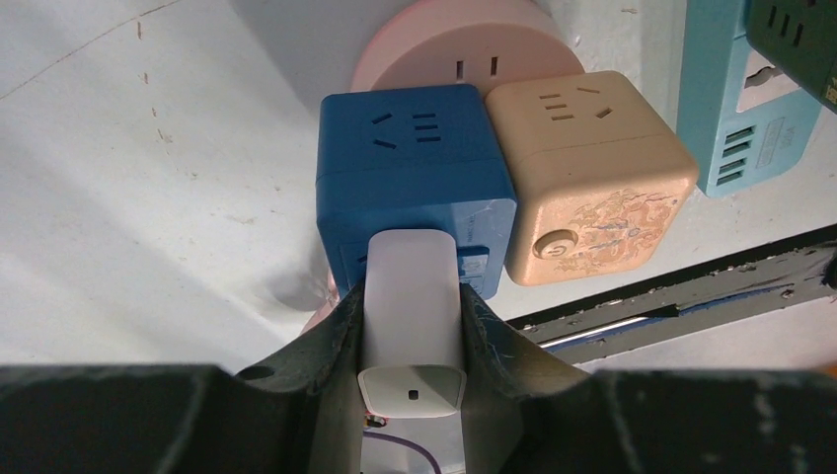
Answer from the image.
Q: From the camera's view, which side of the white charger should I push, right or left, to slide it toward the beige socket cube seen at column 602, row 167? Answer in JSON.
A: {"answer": "left"}
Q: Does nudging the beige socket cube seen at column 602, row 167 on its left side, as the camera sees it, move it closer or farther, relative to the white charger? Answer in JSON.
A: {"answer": "farther"}
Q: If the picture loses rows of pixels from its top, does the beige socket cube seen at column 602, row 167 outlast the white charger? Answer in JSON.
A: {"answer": "no"}
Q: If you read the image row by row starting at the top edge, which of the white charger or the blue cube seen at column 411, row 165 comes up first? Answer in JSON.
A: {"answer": "the blue cube"}
